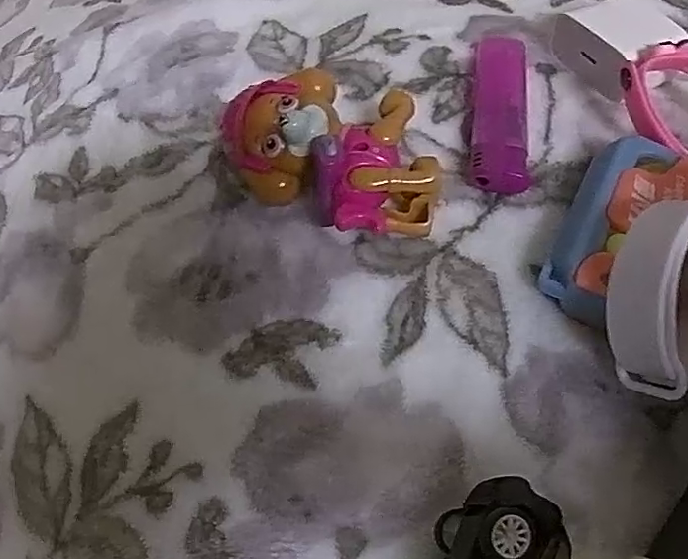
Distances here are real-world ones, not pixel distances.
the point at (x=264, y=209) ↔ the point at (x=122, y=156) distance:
7.5 centimeters
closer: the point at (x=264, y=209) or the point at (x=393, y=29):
the point at (x=264, y=209)
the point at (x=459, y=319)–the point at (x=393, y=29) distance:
14.6 centimeters
